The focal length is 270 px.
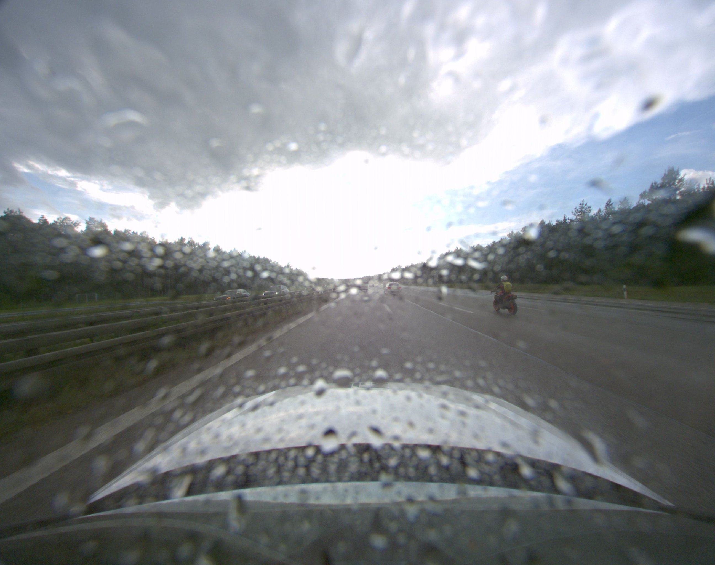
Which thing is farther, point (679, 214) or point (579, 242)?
point (579, 242)

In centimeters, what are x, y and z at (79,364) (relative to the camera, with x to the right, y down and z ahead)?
(-400, 116, 378)

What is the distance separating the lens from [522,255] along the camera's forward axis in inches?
1869

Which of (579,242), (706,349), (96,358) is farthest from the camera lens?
(579,242)

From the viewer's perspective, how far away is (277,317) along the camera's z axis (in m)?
10.9

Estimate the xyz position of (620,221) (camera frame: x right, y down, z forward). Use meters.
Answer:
(35.29, -8.02, 36.62)

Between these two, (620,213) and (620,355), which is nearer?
(620,355)

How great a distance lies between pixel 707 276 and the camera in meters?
23.9

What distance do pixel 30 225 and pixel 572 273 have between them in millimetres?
85097

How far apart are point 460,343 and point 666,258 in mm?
33918

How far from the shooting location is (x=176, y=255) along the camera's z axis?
2525 inches

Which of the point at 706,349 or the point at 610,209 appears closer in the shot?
the point at 706,349

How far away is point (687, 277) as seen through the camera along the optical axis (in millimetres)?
24440

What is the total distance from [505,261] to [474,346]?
194 feet

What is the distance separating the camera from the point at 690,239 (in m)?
27.7

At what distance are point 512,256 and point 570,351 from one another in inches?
2210

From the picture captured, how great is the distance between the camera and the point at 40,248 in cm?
4326

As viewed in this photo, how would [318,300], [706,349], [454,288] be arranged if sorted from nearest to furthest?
[706,349] → [318,300] → [454,288]

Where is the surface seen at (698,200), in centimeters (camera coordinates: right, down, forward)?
(3397, -805, 2708)

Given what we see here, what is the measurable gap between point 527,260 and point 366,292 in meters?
28.6

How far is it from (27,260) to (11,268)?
95.6 inches

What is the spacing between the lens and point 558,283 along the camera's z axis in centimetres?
4022

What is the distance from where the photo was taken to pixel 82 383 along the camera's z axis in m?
3.43
